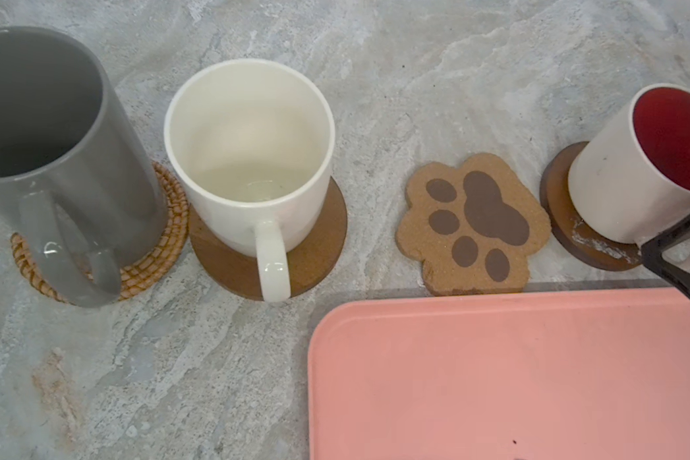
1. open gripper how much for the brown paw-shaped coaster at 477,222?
119 mm
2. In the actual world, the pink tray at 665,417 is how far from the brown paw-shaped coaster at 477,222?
181 mm
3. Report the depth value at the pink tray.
308 mm
